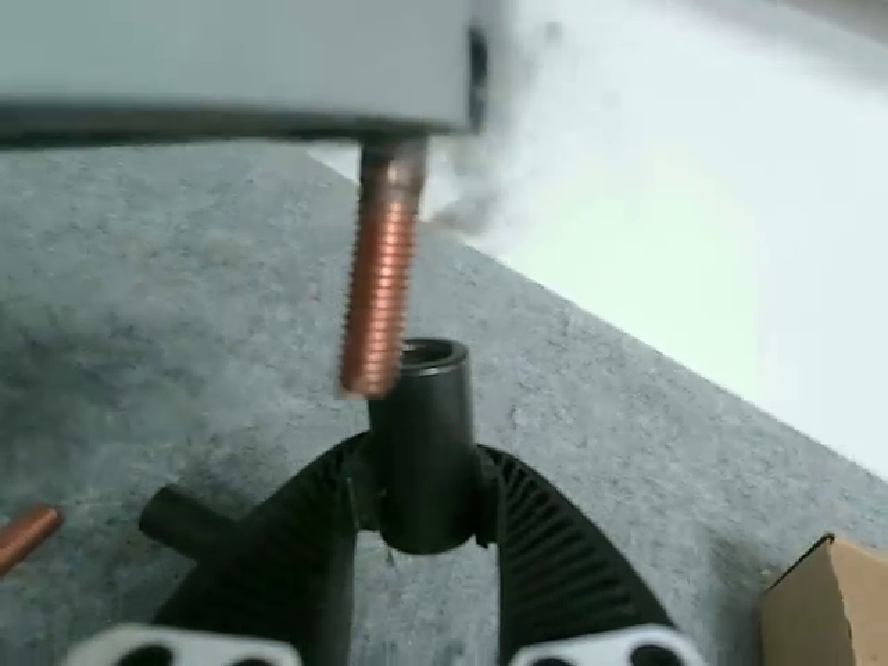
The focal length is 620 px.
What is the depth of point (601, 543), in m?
0.095
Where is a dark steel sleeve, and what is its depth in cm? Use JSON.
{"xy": [426, 464], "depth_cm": 11.0}
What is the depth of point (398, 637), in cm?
20.6
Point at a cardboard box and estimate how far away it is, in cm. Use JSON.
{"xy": [824, 609], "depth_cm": 23.1}
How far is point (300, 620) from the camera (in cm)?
7.9
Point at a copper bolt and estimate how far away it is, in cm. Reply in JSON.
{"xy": [393, 165], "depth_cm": 8.6}
